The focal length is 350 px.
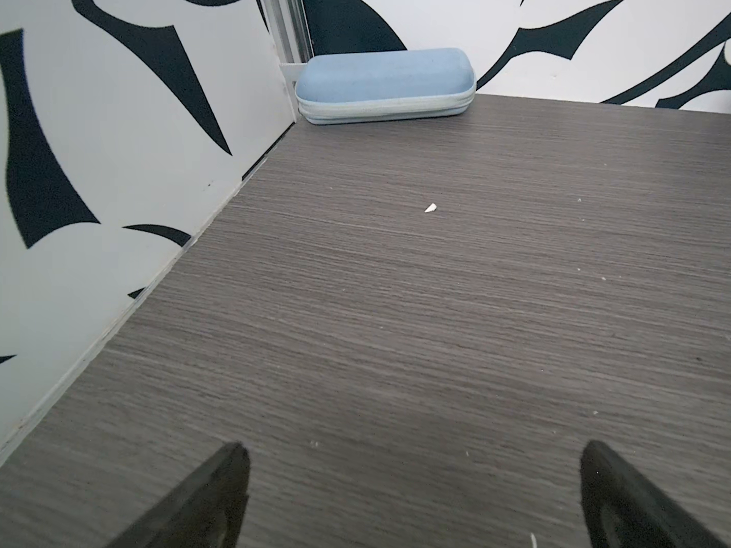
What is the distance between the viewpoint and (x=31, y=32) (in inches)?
8.80

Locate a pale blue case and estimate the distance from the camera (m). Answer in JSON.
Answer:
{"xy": [383, 84], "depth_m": 0.327}

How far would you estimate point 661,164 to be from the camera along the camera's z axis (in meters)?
0.27

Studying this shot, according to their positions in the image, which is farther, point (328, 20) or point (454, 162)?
point (328, 20)

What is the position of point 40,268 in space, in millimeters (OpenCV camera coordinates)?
(-202, -3, 240)

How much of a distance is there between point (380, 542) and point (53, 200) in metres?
0.27

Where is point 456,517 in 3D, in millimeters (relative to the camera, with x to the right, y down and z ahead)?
(37, 91, 135)

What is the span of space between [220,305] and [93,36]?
0.19 meters

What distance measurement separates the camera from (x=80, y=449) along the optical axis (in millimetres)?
178

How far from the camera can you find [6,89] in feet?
0.71

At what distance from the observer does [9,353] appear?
0.761 feet

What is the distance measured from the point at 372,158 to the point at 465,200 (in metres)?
0.10

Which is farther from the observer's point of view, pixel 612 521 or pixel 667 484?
pixel 667 484

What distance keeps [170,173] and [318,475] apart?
0.27 metres

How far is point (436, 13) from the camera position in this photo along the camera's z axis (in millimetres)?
367

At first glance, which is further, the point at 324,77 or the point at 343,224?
the point at 324,77

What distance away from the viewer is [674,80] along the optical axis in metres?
0.33

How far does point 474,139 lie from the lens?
12.55 inches
